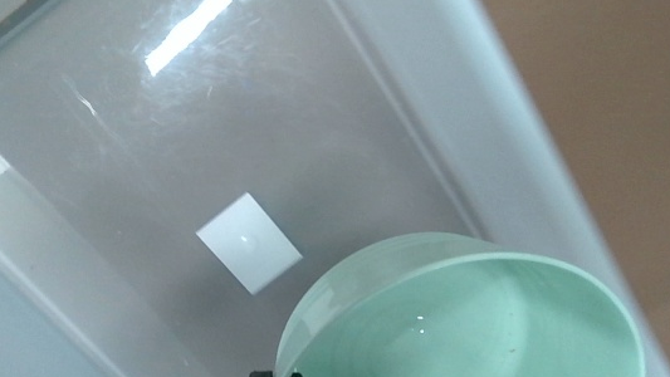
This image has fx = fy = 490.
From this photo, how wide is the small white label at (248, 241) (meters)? 0.05 metres
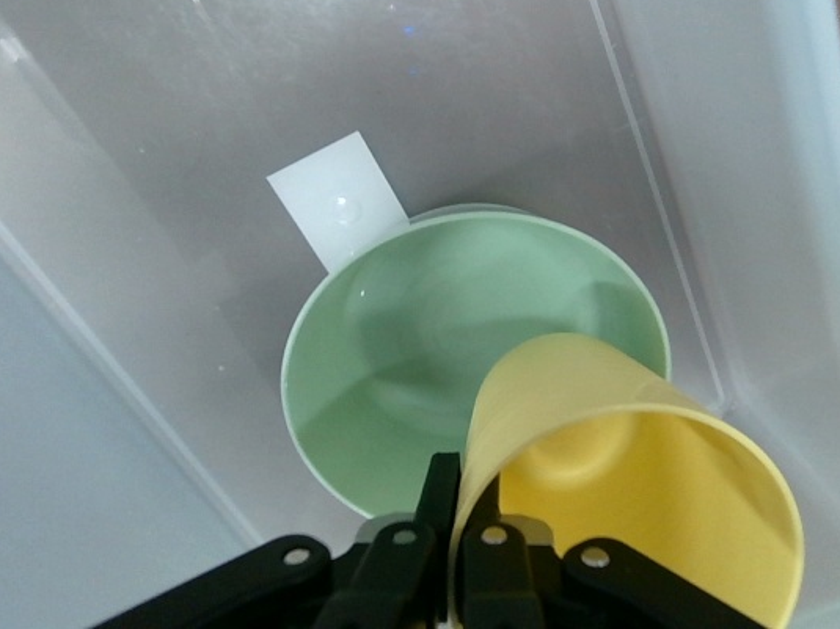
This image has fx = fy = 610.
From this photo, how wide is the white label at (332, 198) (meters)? 0.04 metres
